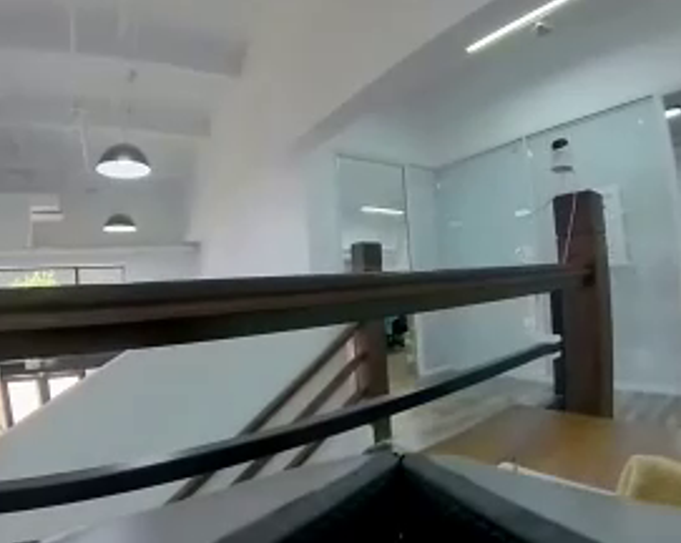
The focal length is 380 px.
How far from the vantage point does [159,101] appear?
4.318 meters

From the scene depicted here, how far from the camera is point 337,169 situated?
368.5 cm

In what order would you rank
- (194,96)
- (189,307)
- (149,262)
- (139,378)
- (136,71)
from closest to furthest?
(189,307), (139,378), (136,71), (194,96), (149,262)

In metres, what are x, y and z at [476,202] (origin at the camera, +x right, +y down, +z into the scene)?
(1.401, -0.729, 3.739)

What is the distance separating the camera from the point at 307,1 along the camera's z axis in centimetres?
265.0

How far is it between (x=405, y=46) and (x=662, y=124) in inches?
85.86

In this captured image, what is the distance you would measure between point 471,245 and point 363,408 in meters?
3.501

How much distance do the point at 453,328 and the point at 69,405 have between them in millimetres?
3384

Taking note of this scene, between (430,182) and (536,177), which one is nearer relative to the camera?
(536,177)

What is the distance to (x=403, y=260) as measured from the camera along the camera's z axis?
13.268 feet

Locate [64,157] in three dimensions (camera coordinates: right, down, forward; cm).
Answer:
(-397.1, -160.1, 482.1)

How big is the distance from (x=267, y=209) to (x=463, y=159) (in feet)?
6.958

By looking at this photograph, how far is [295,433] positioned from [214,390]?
4.948 feet

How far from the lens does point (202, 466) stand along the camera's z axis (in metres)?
0.473

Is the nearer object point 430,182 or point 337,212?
point 337,212

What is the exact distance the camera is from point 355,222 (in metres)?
3.798

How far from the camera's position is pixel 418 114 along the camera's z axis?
13.545 feet

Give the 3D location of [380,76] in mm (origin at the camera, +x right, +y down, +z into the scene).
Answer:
(200, -1073, 1942)

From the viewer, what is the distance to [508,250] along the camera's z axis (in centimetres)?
343.5

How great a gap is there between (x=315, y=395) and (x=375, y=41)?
6.711ft

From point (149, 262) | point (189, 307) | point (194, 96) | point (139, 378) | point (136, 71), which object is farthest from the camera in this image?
point (149, 262)

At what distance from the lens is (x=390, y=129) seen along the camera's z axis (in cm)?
408.0

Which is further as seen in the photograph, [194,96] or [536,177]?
[194,96]
